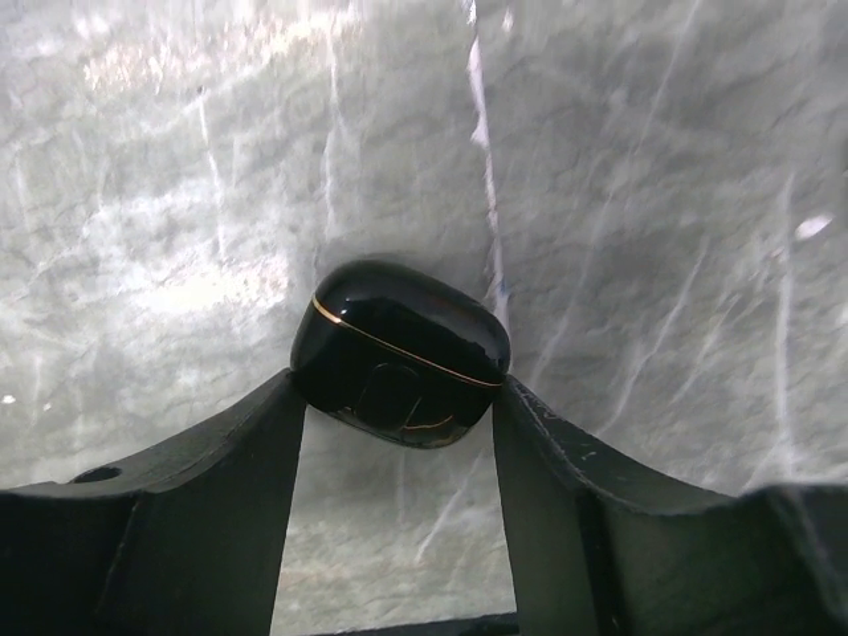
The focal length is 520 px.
gripper opening for the black charging case - 5cm
